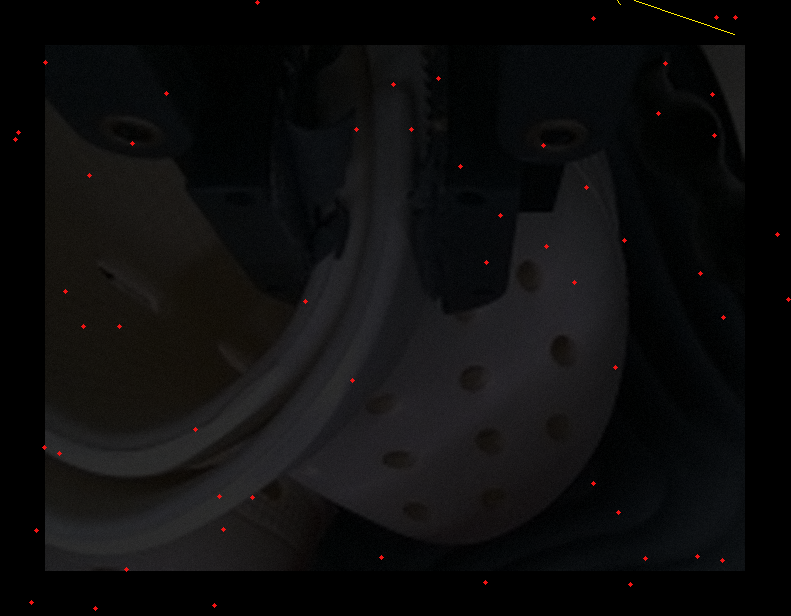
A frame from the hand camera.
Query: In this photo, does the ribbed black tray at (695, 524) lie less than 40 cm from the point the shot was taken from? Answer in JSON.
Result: {"result": true}
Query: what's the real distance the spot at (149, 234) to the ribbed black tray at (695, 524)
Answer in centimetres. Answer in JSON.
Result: {"result_cm": 22.5}
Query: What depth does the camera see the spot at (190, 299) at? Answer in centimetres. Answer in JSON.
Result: {"result_cm": 18.6}
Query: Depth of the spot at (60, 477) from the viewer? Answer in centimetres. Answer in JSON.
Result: {"result_cm": 10.9}
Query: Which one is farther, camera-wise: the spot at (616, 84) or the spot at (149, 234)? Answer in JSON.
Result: {"result": "spot at (149, 234)"}
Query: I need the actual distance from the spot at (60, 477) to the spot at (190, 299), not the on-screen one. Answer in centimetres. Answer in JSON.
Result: {"result_cm": 8.2}
